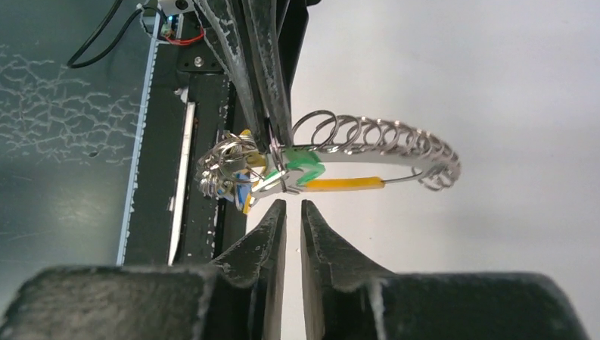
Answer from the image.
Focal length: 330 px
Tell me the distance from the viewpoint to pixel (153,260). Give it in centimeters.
It's about 42.5 cm away.
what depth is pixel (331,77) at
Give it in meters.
The depth is 0.473 m.
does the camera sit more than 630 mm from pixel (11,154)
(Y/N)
N
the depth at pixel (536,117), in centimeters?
Around 45.2 cm.
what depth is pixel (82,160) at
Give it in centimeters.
45.5 cm or so.
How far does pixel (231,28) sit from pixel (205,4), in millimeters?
Estimated: 12 mm.
